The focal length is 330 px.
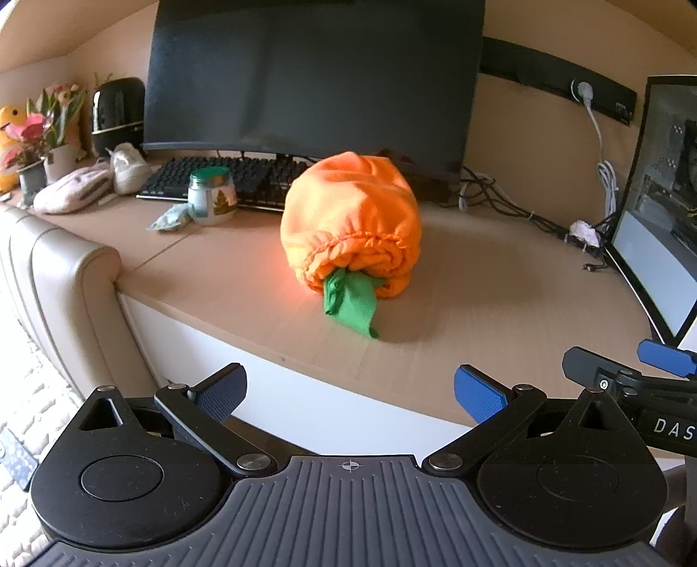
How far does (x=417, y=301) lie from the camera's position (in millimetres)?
365

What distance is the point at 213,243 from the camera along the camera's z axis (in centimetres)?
43.2

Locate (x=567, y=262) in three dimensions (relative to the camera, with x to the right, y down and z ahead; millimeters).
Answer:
(411, -51, 498)

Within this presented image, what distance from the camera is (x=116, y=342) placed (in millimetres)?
350

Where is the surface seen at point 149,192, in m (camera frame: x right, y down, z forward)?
(-0.390, -0.195, 0.547)

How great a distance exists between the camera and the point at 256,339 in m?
0.297

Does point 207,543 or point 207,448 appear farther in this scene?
point 207,448

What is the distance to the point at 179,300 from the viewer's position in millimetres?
329

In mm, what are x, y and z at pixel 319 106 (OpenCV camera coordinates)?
(-42, -310, 490)

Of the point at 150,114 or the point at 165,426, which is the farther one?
the point at 150,114

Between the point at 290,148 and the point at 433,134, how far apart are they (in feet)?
0.820

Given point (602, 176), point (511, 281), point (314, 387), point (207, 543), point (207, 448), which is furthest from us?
point (602, 176)

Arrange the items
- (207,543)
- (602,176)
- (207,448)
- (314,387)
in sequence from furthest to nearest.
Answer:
1. (602,176)
2. (314,387)
3. (207,448)
4. (207,543)

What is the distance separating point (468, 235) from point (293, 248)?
0.330m

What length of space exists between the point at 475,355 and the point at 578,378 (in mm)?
160

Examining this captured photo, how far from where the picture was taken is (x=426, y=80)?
16.60 inches

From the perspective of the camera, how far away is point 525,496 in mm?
45

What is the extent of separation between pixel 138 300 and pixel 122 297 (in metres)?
0.039

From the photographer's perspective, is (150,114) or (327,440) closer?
(327,440)

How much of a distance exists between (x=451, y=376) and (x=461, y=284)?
0.160 metres

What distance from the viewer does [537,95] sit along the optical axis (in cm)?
49.1

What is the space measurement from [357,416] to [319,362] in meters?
0.062

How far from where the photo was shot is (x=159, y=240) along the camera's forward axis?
429 millimetres
